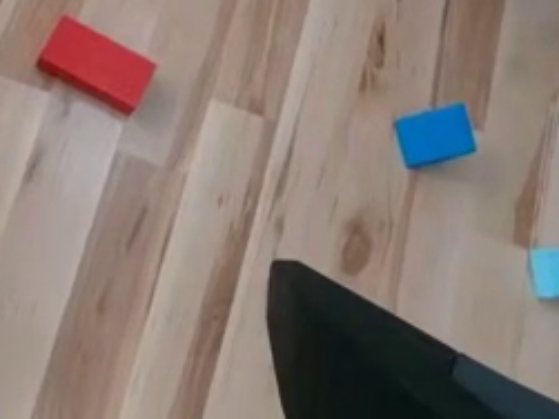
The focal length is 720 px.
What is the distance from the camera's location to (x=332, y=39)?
0.461 meters

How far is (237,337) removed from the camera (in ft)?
1.323

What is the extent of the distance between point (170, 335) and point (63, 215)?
0.086 m

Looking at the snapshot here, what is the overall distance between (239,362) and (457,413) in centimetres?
34.3

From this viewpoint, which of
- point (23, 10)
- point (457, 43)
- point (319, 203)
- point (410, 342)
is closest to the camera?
point (410, 342)

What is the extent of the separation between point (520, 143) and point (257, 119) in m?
0.178

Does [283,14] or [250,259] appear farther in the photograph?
[283,14]

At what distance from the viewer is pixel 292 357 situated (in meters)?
0.097

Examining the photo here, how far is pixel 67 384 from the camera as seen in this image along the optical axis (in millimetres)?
361

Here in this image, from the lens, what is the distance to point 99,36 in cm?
38.4

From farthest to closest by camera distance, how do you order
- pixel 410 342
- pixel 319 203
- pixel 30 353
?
pixel 319 203, pixel 30 353, pixel 410 342

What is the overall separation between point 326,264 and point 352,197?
4.4 centimetres

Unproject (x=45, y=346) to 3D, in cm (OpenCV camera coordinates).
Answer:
(-12.0, 7.1, 35.9)

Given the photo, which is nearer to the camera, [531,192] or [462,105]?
[462,105]

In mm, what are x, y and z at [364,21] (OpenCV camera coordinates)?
(51, -119, 472)

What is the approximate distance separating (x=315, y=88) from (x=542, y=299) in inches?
7.45

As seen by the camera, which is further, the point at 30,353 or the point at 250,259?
the point at 250,259

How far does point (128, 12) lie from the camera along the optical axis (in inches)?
16.09

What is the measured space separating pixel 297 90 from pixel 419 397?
0.385 metres

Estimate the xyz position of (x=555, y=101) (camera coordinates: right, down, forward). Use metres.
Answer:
(0.176, -0.072, 0.521)

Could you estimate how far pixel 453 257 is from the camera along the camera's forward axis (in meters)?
0.468

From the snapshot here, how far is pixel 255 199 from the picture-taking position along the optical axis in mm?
422

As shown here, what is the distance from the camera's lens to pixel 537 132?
1.673ft
